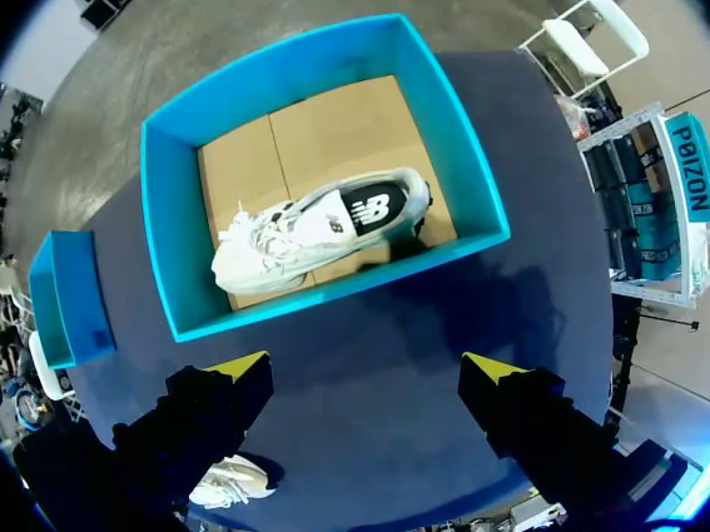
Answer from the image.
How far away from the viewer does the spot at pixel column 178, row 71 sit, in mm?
Maybe 532 millimetres.
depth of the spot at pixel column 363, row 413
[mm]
Approximately 376 millimetres.
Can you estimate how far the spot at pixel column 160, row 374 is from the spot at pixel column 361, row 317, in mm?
445 millimetres
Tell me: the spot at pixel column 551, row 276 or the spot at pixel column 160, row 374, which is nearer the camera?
Looks like the spot at pixel column 551, row 276.
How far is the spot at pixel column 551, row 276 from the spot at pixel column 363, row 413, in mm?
Roughly 380 millimetres.
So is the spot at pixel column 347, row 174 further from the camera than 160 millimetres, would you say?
yes
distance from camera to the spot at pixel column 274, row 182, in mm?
Its depth is about 364 millimetres.
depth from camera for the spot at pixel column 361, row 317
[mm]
Close to 368 millimetres.
